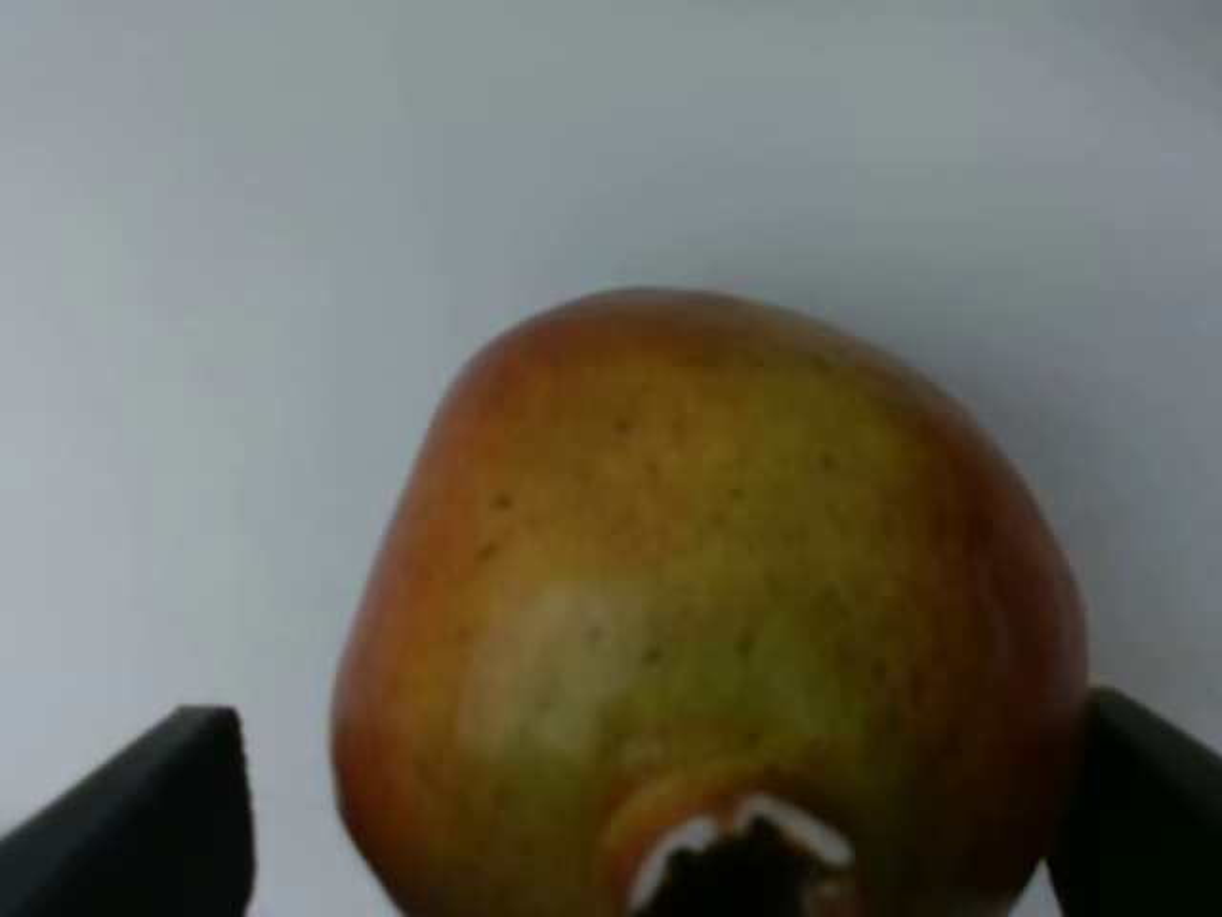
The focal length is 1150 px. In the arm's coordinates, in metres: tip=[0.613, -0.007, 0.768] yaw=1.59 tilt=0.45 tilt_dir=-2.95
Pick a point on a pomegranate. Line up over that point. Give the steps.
Pomegranate: pixel (707, 612)
Going straight down, the gripper lands at: (653, 762)
Gap right in the picture: about 0.005 m
Gap up in the picture: about 0.018 m
Picture right, in the arm's axes = (cos(yaw), sin(yaw)) = (cos(1.59), sin(1.59)) = (-0.019, 1.000)
Picture up, in the arm's axes = (-sin(yaw), cos(yaw)) = (-1.000, -0.019)
Move = gap right * picture right + gap up * picture up = 0.005 * (-0.019, 1.000) + 0.018 * (-1.000, -0.019) = (-0.018, 0.005) m
New position = tip + move = (0.613, -0.007) + (-0.018, 0.005) = (0.595, -0.002) m
Length of the move = sqrt((-0.018)^2 + 0.005^2) = 0.019 m
Already lined up (within 0.02 m)? 0.019 < 0.02, so yes
